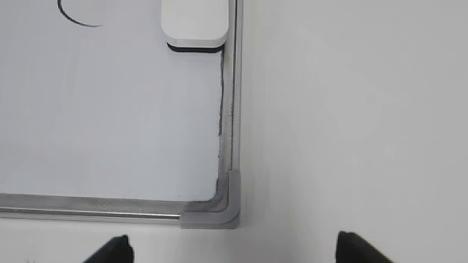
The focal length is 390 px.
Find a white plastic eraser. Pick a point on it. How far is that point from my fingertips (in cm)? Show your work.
Where the fingertips would meet: pixel (233, 261), depth ≈ 12.1 cm
White plastic eraser: pixel (195, 24), depth ≈ 36.5 cm
Ahead = object depth - fingertip depth = 36.5 - 12.1 = 24.4 cm
Right of the fingertips ≈ -3.7 cm
Down from the fingertips ≈ -16.7 cm
Distance = √(ahead² + right² + down²) = √(24.4² + (-3.7)² + (-16.7)²) = 29.8 cm
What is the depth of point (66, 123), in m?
0.341
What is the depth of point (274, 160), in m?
0.344
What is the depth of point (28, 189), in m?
0.317
